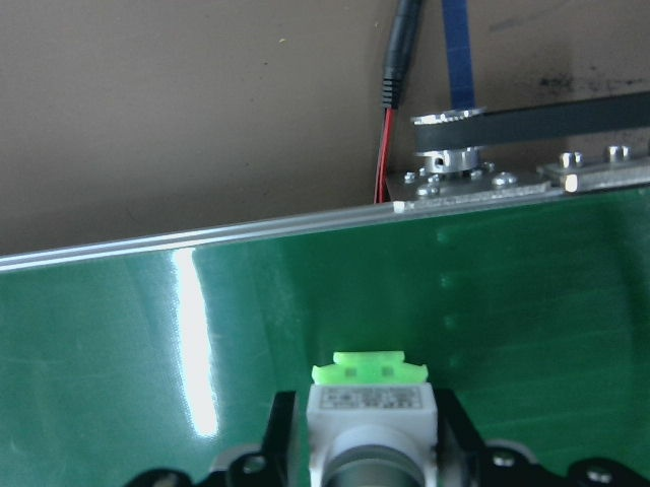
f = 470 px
Check whether the distance from the camera to the pulley @ [452, 154] is below 10 centimetres.
A: Yes
B: No
B: No

Relative to pixel [320, 436], how far back does pixel [238, 285] sit?
A: 2.2 centimetres
B: 4.7 centimetres
A: 2.2 centimetres

How far is pixel [192, 56] from where the picture was taken?
A: 54.7 centimetres
B: 12.5 centimetres
C: 33.5 centimetres
D: 20.5 centimetres
D: 20.5 centimetres

Tell me the distance between the camera and pixel [283, 198].
A: 36.3 centimetres
B: 13.2 centimetres
C: 21.9 centimetres
D: 60.3 centimetres
C: 21.9 centimetres

